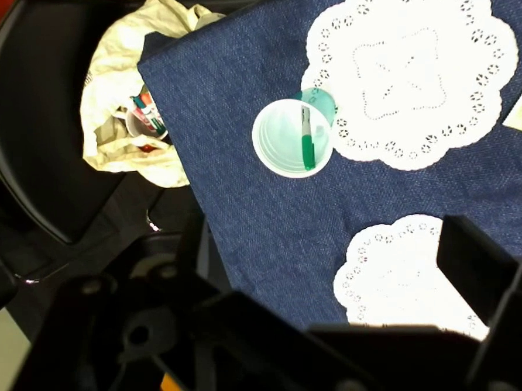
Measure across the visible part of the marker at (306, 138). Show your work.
Actual span ≈ 7.9 cm
Opposite edges: (304, 107), (309, 170)
Span in pixels = √((309 - 304)² + (170 - 107)²) = 63 px
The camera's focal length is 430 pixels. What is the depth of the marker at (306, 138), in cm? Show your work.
Distance = focal length · actual span / span in pixels = 430 · 7.9 / 63 = 53.9 cm
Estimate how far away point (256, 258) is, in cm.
74.5
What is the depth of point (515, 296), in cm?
9.7
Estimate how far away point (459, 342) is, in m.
0.092
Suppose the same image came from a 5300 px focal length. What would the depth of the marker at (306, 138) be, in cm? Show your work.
Distance = focal length · actual span / span in pixels = 5300 · 7.9 / 63 = 664.6 cm
